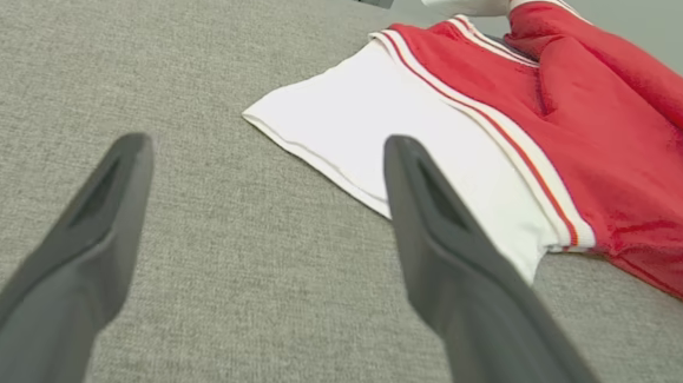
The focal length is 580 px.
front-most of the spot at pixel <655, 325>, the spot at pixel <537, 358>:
spot at pixel <537, 358>
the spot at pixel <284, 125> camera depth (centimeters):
25.2
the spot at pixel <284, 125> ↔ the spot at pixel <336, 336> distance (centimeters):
9.8
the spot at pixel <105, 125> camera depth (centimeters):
21.6
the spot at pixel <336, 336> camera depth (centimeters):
19.3
